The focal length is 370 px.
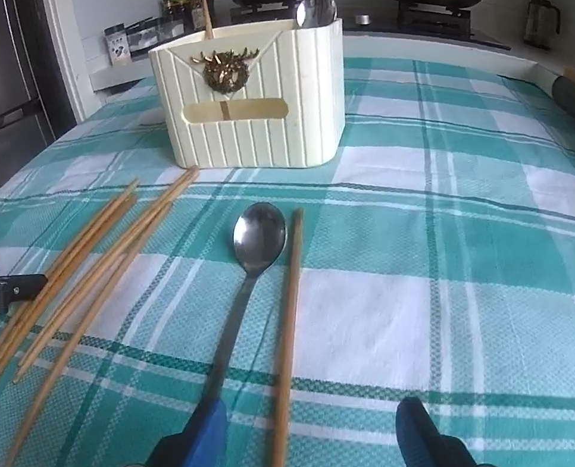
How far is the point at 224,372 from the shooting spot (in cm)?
16.9

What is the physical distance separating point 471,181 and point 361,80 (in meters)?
0.333

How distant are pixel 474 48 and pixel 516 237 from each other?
56.1 centimetres

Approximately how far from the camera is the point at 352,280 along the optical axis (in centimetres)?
21.1

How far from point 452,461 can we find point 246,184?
273 mm

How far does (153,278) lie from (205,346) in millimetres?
73

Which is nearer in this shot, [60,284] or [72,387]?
[72,387]

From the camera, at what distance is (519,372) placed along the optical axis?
0.479 ft

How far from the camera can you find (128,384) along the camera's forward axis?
0.168 meters

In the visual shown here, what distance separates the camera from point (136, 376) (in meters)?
0.172

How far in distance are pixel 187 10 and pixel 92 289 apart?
1185 millimetres

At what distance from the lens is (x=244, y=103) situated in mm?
297

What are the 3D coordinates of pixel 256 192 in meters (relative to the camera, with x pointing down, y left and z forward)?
(-0.034, 0.026, 0.299)

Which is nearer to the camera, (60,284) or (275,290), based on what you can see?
(275,290)

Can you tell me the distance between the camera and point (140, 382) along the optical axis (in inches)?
6.64

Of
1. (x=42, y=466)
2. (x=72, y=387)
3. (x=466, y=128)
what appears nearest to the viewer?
(x=42, y=466)

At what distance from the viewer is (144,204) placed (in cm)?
31.0

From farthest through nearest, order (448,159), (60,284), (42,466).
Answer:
(448,159)
(60,284)
(42,466)

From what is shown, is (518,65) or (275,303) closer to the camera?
(275,303)

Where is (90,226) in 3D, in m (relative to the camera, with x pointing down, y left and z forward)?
(-0.013, 0.176, 0.296)

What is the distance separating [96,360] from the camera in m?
0.180

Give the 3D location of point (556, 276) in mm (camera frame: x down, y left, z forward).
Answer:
(20, -178, 194)

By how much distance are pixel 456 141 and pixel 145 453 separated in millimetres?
384
